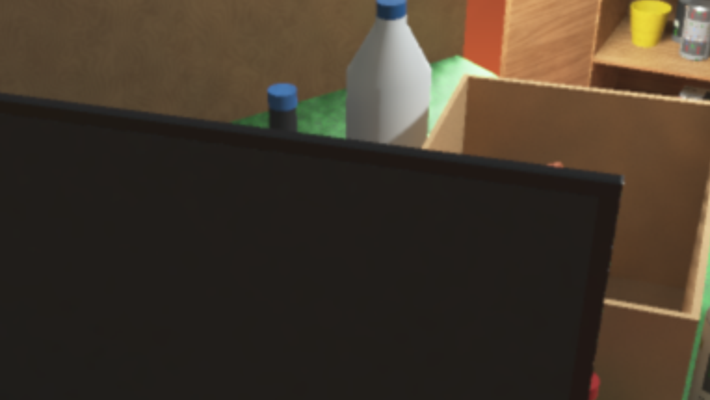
Between the spot at (184,244) and the spot at (502,105), which is at greater depth? Answer in JSON.
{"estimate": "spot at (502,105)"}
How much farther off is the spot at (595,84) than the spot at (657,335)? I need it in m. Answer in JSON.
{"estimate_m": 1.94}
Estimate the distance from the camera to the spot at (354,92). I need it in m. Answer in JSON.
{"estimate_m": 1.27}
For the spot at (447,240) and the spot at (681,211), whose distance to the camera is larger? Answer in JSON.
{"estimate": "spot at (681,211)"}
I'd like to know the distance between the spot at (502,105) and the spot at (354,92). I need it in m. Answer in JSON.
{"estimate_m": 0.16}
what's the real distance the spot at (595,84) to the spot at (447,240)
I need it in m. Answer in JSON.
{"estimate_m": 2.36}
